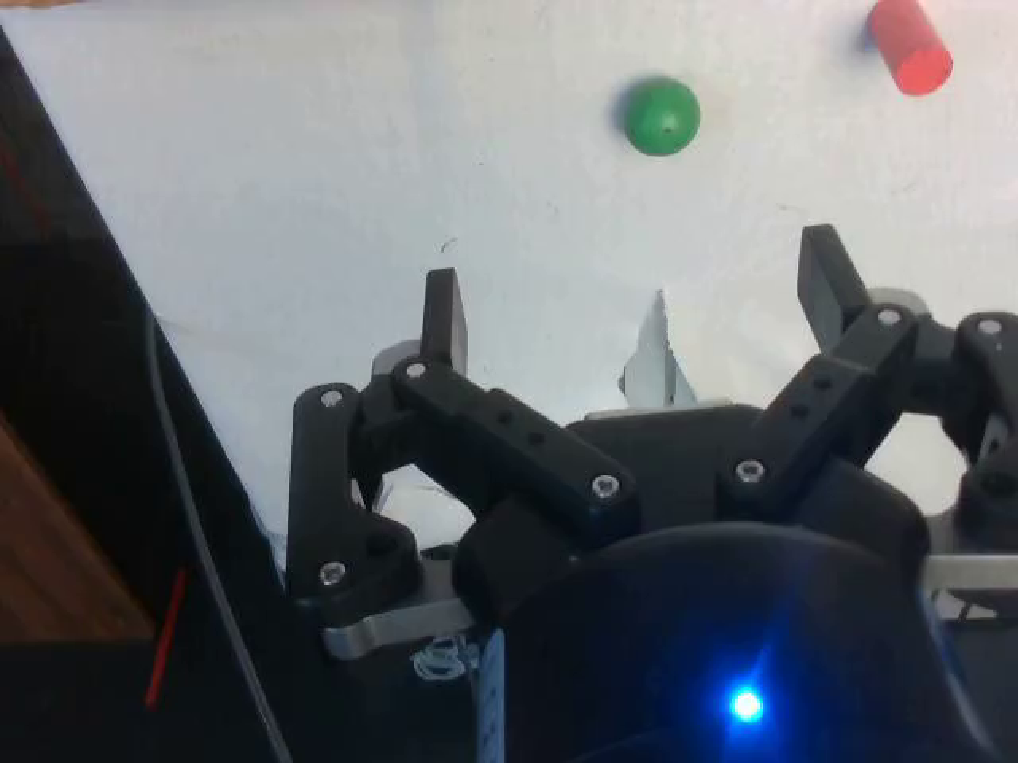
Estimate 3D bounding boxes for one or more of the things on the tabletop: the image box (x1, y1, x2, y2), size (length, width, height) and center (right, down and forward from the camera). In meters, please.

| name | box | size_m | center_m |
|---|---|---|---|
| green ball | [625, 76, 700, 156] | [0.040, 0.034, 0.039] | [0.087, -0.159, 0.566] |

